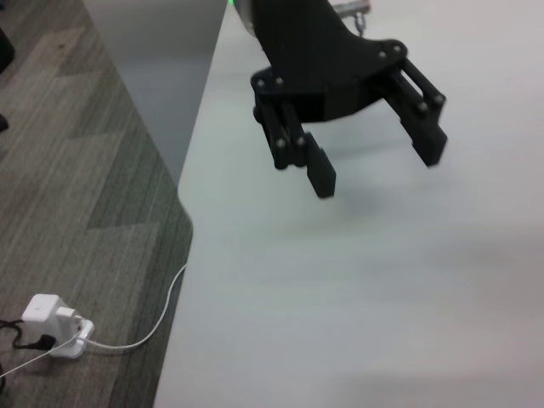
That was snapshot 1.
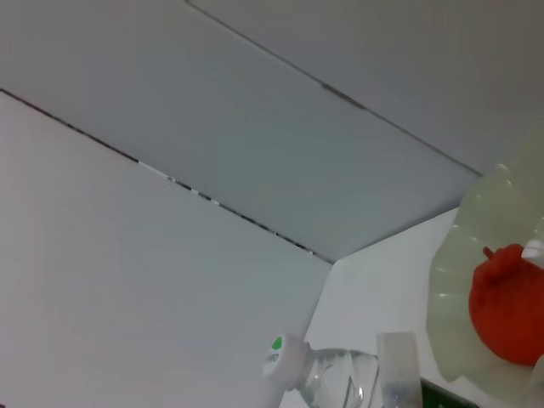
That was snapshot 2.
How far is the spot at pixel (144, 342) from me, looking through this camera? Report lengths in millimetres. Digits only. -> 790
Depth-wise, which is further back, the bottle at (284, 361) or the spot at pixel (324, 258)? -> spot at pixel (324, 258)
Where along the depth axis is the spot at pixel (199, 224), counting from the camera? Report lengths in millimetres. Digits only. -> 852
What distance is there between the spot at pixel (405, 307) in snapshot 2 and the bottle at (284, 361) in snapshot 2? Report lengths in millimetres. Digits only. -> 306
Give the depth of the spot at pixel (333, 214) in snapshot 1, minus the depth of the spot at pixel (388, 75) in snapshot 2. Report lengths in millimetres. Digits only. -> -81
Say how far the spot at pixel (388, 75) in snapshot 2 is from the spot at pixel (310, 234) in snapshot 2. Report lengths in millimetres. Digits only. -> 410
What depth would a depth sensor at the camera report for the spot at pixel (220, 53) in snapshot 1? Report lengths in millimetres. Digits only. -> 594
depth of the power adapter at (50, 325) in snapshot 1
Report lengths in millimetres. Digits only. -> 1209
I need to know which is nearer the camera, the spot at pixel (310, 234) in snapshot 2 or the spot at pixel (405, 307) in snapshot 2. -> spot at pixel (405, 307) in snapshot 2
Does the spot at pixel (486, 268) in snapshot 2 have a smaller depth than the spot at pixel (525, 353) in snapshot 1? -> No.
